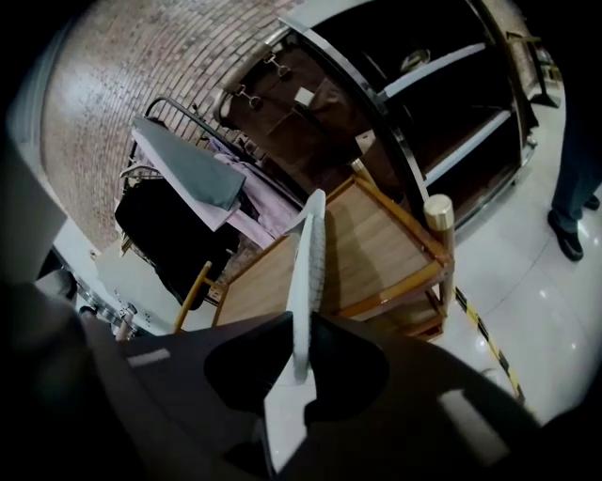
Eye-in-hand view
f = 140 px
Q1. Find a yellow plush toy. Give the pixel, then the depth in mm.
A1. Yellow plush toy not visible.

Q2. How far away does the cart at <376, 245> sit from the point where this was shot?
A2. 162 mm.

